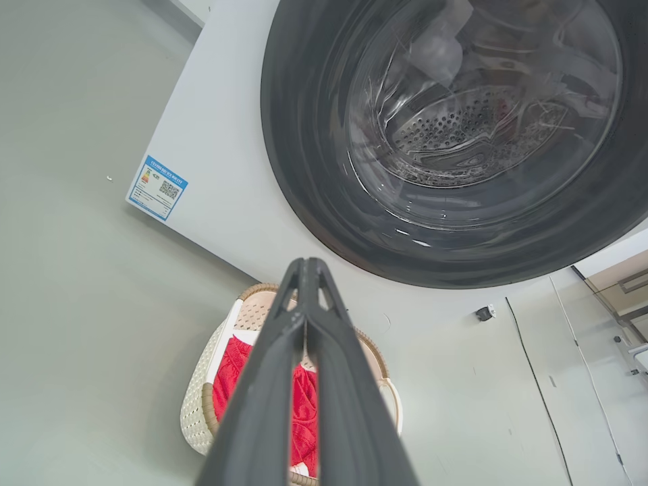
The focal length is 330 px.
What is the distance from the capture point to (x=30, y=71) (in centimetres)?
58.7

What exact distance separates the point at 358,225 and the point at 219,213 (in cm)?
22.7

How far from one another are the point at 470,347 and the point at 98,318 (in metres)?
1.115

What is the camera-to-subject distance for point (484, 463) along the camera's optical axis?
33.30 inches

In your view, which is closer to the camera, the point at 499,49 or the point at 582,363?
the point at 499,49

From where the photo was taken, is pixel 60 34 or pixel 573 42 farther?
pixel 60 34

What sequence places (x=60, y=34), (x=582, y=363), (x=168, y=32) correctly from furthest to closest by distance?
(x=582, y=363) → (x=168, y=32) → (x=60, y=34)

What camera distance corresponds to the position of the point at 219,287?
24.03 inches

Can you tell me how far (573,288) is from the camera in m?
3.062

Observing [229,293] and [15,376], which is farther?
[229,293]

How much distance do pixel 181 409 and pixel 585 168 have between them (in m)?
0.608

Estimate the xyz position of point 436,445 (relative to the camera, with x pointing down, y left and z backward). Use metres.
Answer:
(0.479, -0.266, -0.762)

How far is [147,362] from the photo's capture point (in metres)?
0.457

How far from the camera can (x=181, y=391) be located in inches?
18.31

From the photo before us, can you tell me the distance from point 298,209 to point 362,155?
112 millimetres

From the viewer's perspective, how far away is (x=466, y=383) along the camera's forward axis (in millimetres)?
1000

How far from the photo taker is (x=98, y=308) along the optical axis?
0.452 metres

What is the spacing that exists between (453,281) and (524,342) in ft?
4.223

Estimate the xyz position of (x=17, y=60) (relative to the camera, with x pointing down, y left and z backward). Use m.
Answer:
(-0.352, 0.584, -0.578)

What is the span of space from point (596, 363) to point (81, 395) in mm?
2875

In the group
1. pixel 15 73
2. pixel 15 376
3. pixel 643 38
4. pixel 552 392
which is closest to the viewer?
pixel 643 38

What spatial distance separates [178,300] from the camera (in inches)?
21.30

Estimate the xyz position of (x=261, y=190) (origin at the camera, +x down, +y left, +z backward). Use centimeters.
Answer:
(-7.7, 9.2, -48.7)
